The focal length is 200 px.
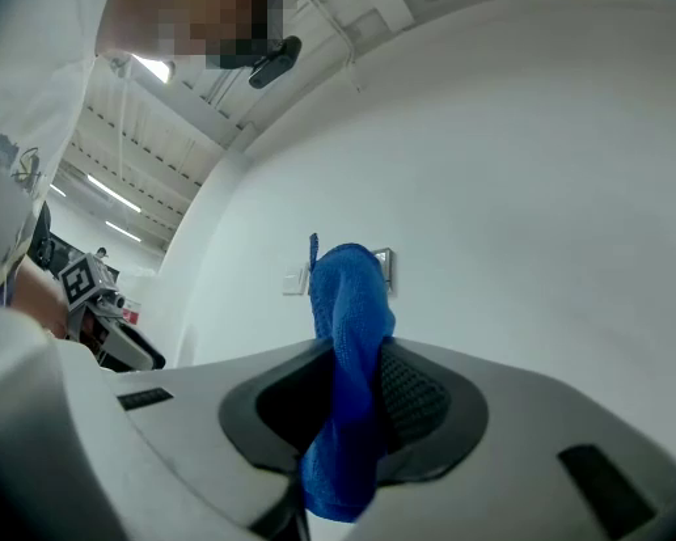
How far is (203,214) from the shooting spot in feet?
4.428

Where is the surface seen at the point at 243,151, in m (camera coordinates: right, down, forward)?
(-0.892, -1.045, 1.531)

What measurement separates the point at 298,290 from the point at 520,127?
0.659 m

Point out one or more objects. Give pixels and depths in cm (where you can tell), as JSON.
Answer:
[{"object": "cloth", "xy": [349, 303]}, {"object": "panel", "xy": [389, 263], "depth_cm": 36.7}]

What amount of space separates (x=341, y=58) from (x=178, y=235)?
1.722m

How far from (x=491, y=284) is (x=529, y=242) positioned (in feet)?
0.273

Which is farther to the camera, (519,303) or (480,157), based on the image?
(480,157)

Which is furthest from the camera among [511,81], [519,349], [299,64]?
[299,64]

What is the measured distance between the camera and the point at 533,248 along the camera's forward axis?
0.195 metres

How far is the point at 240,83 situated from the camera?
116.1 cm

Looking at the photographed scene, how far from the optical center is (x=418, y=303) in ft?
0.998

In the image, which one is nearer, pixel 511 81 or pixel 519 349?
pixel 519 349

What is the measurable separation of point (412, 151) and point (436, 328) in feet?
1.420

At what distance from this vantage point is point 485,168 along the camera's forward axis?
0.914 feet

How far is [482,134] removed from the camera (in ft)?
0.972

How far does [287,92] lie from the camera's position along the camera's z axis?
4.070 feet

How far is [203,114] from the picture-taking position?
51.73 inches

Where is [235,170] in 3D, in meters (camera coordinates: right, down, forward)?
(-0.901, -0.819, 1.483)
